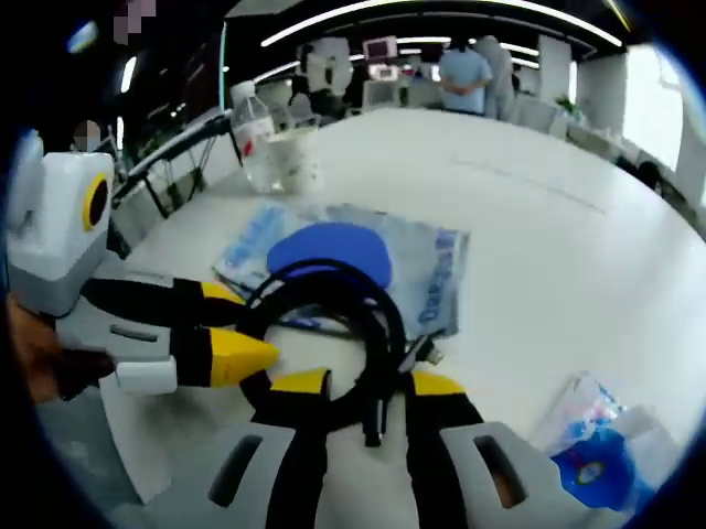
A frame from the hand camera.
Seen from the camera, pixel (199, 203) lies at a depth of 0.36 m.
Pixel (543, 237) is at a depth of 0.19 m.
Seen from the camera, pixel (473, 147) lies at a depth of 0.40 m.
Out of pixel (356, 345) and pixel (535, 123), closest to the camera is pixel (356, 345).
